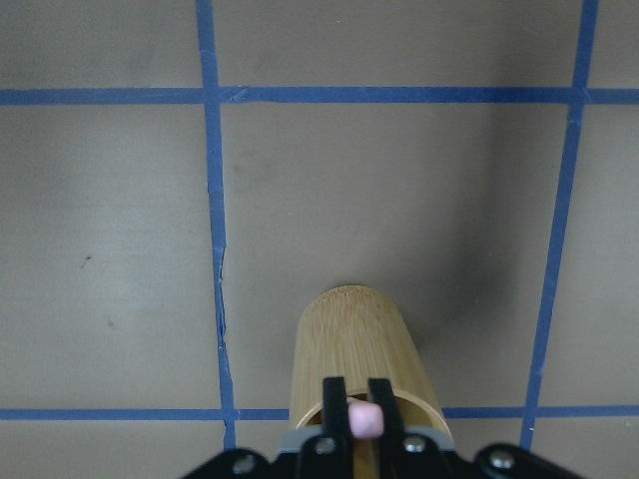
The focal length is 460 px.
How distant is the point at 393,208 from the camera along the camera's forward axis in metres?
0.318

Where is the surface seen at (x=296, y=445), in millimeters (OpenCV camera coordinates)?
(-8, 57, 126)

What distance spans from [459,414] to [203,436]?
0.205 m

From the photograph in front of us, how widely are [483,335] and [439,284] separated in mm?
55

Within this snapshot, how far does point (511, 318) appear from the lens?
0.342 metres

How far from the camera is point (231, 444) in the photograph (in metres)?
0.371

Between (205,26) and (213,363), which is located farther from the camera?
(213,363)

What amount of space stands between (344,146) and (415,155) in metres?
0.048

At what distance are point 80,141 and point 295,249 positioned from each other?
15.9 cm

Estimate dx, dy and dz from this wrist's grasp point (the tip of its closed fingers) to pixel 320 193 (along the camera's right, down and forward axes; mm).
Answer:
(-14, -90, 155)

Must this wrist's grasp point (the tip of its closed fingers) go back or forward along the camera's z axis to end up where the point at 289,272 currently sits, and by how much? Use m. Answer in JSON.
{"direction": "forward", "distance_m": 0.171}

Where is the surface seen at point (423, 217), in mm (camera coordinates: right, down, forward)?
(68, -14, 320)

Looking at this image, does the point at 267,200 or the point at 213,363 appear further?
the point at 213,363

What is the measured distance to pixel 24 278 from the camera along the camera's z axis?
33.0 centimetres

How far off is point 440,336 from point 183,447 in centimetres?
22.4

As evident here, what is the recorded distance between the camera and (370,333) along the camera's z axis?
26.3cm

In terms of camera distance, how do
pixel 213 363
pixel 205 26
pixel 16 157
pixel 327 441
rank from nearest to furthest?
pixel 327 441, pixel 205 26, pixel 16 157, pixel 213 363

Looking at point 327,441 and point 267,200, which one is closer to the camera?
point 327,441

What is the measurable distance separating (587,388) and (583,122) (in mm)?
206

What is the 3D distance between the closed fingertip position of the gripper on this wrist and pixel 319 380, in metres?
0.073

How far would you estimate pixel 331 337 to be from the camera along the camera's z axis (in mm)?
264

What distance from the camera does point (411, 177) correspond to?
1.024 feet

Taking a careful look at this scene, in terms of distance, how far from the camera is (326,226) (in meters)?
0.321

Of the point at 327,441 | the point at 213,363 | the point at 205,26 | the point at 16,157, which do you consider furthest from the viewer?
the point at 213,363

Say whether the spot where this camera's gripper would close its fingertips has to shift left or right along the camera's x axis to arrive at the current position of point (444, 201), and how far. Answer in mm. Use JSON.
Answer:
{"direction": "right", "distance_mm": 71}

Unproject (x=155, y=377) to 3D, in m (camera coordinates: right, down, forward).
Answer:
(-0.130, 0.108, 0.353)

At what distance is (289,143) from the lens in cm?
30.5
